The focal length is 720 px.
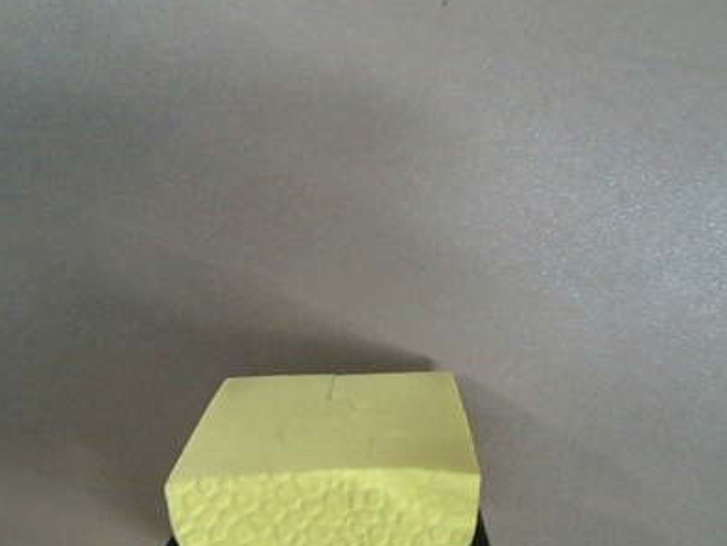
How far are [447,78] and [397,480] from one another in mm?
108

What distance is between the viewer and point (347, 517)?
0.411 ft

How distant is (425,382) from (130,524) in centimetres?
10.1

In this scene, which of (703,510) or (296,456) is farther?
(703,510)

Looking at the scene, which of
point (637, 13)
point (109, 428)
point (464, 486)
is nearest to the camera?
point (464, 486)

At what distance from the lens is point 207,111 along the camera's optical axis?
0.191m

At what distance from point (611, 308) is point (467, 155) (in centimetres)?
5.7

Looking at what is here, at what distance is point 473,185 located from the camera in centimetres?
18.9

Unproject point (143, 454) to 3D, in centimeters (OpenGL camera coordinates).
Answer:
(-6.3, -5.2, -20.4)

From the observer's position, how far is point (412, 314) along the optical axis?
0.640ft

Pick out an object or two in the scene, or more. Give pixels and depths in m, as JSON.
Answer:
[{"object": "yellow block", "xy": [331, 480], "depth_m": 0.125}]

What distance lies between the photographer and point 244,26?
18.7 cm

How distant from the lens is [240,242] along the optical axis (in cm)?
19.5

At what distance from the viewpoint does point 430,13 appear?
0.604 feet

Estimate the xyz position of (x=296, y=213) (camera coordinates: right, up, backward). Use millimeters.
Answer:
(-18, 16, -193)

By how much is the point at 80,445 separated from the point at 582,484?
14.3 centimetres

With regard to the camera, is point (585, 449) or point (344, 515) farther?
point (585, 449)

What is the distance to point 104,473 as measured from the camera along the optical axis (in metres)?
0.206
